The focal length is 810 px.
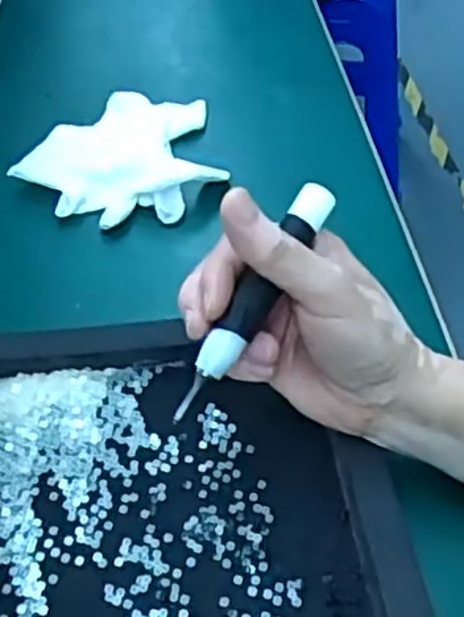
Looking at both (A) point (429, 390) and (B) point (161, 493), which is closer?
(A) point (429, 390)

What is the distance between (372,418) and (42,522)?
0.153 m

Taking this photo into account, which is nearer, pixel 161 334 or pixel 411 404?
pixel 411 404

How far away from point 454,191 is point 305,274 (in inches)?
56.96

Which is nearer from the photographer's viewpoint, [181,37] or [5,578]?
[5,578]

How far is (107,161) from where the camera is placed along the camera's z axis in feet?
1.797

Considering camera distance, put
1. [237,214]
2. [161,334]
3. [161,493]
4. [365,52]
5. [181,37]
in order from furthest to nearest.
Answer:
[365,52], [181,37], [161,334], [161,493], [237,214]

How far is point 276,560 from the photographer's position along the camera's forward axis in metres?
0.353

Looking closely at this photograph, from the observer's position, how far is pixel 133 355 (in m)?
0.424

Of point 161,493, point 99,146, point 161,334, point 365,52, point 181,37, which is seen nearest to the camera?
point 161,493

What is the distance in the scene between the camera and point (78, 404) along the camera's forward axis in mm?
415

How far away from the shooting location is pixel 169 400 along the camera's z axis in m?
0.419

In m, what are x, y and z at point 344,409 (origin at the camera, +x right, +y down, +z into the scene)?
(0.049, 0.044, 0.359)

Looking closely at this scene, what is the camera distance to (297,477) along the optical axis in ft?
1.254

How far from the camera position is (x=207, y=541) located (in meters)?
0.361

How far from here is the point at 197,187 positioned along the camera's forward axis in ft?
1.765

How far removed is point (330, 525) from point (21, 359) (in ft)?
0.582

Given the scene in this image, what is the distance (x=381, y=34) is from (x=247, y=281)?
1281mm

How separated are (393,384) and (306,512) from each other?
74mm

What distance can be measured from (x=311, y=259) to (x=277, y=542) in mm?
124

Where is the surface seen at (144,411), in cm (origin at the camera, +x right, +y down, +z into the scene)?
(-4.4, 5.1, 41.1)

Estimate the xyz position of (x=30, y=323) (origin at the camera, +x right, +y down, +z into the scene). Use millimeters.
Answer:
(-120, 9, 490)

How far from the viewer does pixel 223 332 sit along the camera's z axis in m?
0.344
